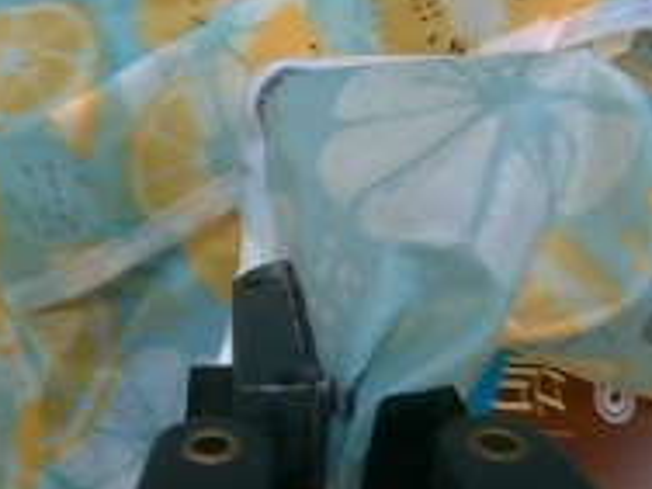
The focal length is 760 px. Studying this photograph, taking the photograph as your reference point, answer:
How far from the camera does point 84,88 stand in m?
0.18

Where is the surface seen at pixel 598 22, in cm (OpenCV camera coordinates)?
(6.1, -5.0, 17.9)

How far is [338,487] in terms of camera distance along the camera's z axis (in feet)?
0.27

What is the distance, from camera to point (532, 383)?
16.4 cm

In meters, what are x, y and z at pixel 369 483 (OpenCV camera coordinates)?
(0.004, 0.025, 0.078)

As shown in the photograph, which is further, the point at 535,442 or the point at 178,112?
the point at 178,112

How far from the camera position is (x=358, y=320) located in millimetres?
94

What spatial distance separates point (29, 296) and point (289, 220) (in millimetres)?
71

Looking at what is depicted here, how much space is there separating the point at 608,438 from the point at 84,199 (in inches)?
4.95

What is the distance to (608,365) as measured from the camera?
14.8 centimetres

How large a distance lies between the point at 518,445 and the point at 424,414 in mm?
10

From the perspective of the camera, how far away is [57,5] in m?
0.20

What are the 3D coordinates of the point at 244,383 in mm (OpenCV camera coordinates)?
(-9, 15, 78)

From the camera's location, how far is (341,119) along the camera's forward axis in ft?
0.47

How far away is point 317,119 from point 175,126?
0.05 metres

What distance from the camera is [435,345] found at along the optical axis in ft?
0.31

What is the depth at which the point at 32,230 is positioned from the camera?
0.17 metres

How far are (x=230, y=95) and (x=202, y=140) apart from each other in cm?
1.2

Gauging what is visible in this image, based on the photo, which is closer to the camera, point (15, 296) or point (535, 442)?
point (535, 442)
